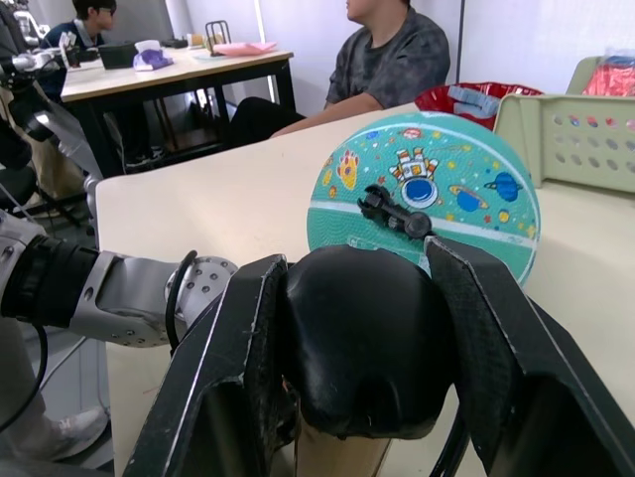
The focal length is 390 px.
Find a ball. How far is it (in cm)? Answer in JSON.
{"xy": [444, 168], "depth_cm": 23.2}
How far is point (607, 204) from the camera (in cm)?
43.2
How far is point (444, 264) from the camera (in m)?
0.083
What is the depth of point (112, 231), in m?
0.491
